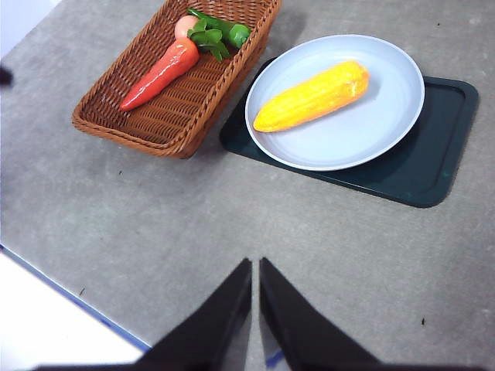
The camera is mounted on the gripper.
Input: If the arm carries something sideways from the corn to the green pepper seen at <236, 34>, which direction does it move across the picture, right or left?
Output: left
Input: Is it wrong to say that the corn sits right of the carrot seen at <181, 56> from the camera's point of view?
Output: no
